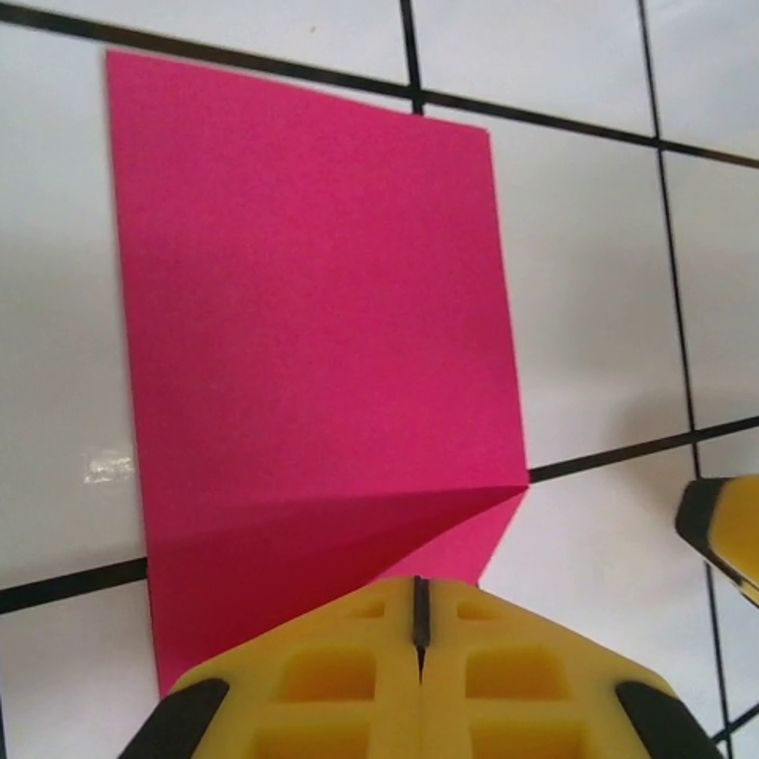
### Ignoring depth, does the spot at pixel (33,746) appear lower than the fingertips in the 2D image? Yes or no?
yes

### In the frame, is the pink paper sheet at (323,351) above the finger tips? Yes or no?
yes

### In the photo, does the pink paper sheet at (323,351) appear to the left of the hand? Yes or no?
yes

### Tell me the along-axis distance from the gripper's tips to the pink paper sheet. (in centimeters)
~5.7 centimetres

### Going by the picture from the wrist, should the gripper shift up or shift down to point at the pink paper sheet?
up

